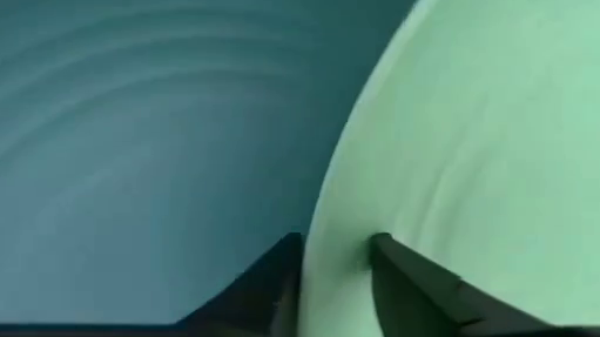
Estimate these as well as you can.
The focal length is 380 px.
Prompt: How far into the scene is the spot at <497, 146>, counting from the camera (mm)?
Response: Roughly 111 mm.

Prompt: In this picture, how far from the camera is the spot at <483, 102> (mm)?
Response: The spot at <483, 102> sits about 107 mm away.

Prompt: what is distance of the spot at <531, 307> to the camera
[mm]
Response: 120 mm.

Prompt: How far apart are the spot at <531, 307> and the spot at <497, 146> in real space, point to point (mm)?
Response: Roughly 55 mm in a straight line.

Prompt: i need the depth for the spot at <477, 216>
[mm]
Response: Somewhere near 114 mm.

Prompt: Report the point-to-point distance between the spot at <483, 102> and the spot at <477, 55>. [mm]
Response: About 13 mm.

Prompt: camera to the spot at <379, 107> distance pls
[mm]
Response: 99 mm.

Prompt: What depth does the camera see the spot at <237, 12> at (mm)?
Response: Estimated at 129 mm.

